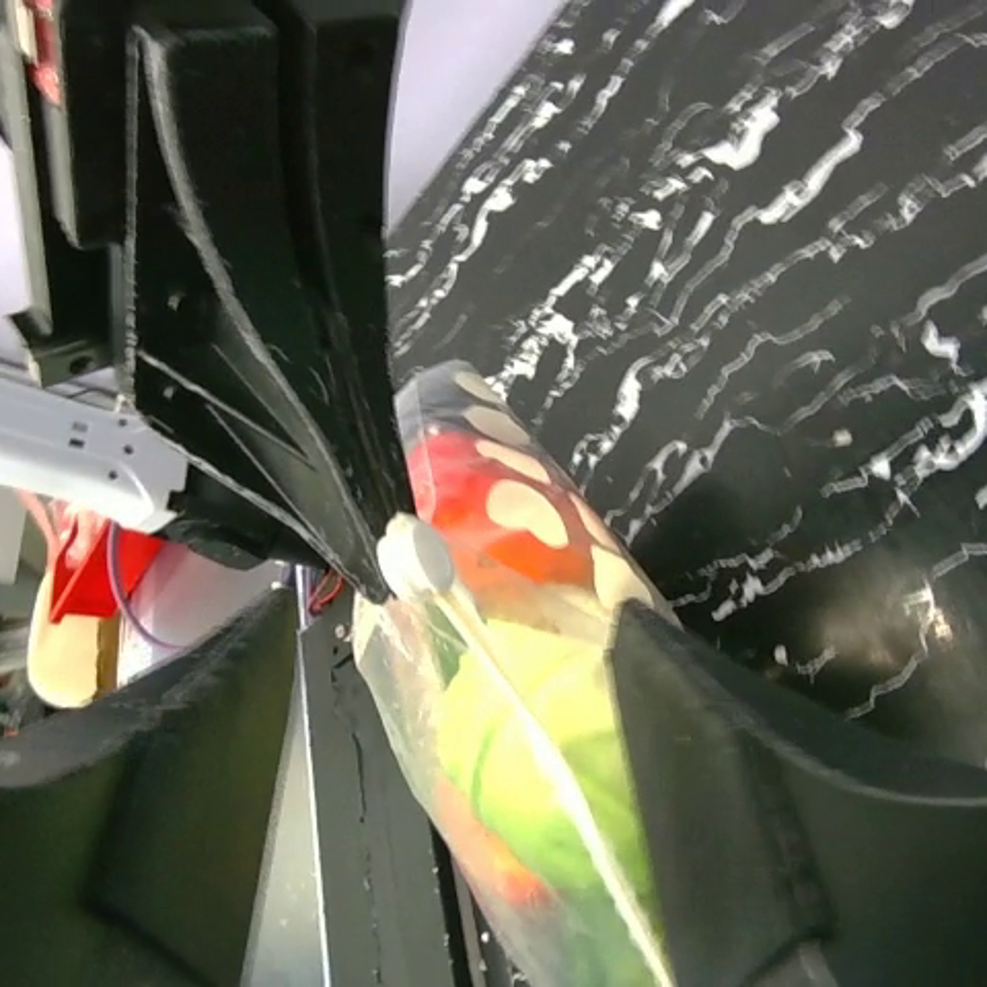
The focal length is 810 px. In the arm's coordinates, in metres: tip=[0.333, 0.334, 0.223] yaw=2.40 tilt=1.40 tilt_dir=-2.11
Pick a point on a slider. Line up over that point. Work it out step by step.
Slider: at (416, 556)
Spot straight below the gripper: (924, 723)
Offset right in the image: about -0.018 m
Offset up in the image: about 0.017 m
Image right, in the arm's axes = (cos(yaw), sin(yaw)) = (cos(2.40), sin(2.40)) = (-0.737, 0.675)
Image up, in the arm's axes = (-sin(yaw), cos(yaw)) = (-0.675, -0.737)
Move = offset right * image right + offset up * image up = -0.018 * (-0.737, 0.675) + 0.017 * (-0.675, -0.737) = (0.002, -0.025) m
New position = tip + move = (0.333, 0.334) + (0.002, -0.025) = (0.335, 0.309) m
Distance to move = sqrt(0.002^2 + (-0.025)^2) = 0.025 m
Lined up before the move (within 0.02 m)? 0.025 >= 0.02, so no
